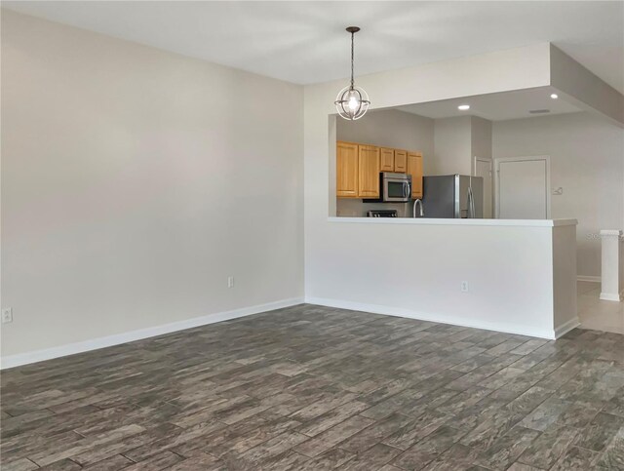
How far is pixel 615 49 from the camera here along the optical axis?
16.5 feet

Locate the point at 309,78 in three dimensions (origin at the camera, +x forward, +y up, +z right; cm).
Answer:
(620, 188, -3)

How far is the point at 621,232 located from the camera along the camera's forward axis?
6762mm

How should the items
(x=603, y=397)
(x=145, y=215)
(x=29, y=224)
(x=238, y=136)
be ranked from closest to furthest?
(x=603, y=397), (x=29, y=224), (x=145, y=215), (x=238, y=136)

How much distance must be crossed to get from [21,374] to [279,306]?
305 centimetres

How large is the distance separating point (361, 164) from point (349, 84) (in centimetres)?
124

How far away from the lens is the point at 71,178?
14.4 ft

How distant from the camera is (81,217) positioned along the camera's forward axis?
4449 mm

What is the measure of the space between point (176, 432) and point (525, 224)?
3.72 m

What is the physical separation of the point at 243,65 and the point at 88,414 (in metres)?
3.90

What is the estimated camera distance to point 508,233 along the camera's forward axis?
512cm

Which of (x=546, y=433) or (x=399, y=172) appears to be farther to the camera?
(x=399, y=172)

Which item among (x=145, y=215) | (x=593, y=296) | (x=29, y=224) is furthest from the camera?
(x=593, y=296)

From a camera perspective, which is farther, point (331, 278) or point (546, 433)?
point (331, 278)

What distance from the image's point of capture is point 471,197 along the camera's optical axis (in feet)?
26.8

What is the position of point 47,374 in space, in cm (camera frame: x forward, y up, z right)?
(386, -104, -198)

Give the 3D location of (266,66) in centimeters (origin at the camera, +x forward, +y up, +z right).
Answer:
(565, 184, -50)

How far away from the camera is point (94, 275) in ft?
14.9

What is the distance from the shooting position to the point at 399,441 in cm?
272

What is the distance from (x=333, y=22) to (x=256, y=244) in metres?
2.72

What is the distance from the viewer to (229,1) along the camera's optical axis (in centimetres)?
382

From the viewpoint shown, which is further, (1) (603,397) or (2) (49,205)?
(2) (49,205)

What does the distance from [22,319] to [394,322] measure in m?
3.51
